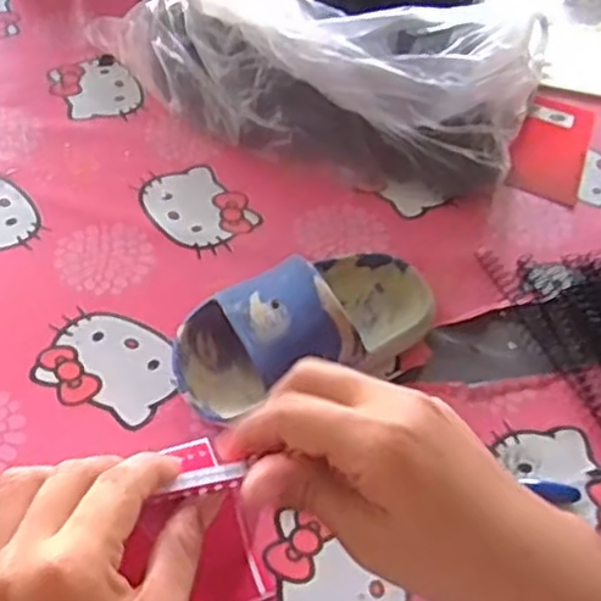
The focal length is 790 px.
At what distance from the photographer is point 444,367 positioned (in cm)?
52.0

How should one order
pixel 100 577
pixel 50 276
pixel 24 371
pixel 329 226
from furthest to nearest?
pixel 329 226
pixel 50 276
pixel 24 371
pixel 100 577

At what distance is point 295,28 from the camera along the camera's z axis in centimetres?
50.5

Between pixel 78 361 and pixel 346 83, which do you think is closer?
pixel 78 361

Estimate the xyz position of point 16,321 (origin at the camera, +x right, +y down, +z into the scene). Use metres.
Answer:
(-0.181, 0.014, 0.489)

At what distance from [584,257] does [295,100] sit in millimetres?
232

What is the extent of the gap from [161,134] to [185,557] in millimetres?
390

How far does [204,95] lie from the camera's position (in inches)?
24.25

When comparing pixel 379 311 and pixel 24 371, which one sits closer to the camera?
pixel 24 371

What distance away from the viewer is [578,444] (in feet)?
1.669

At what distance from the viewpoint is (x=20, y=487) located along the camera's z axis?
299mm

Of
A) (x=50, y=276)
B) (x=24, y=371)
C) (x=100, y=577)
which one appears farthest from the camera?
(x=50, y=276)

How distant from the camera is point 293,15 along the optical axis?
19.95 inches

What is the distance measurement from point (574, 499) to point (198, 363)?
22.0 cm

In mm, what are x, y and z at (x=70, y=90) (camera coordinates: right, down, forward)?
(-194, -177, 633)

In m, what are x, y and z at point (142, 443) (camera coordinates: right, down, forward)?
(-0.091, 0.080, 0.454)

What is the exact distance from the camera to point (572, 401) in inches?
20.68

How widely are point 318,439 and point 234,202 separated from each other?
30.3 cm

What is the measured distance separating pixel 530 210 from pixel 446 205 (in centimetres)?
6.4

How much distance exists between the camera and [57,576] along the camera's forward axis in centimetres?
25.9

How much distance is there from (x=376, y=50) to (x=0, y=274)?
0.982 ft

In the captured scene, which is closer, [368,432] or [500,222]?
[368,432]

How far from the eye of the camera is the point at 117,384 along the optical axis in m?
0.476
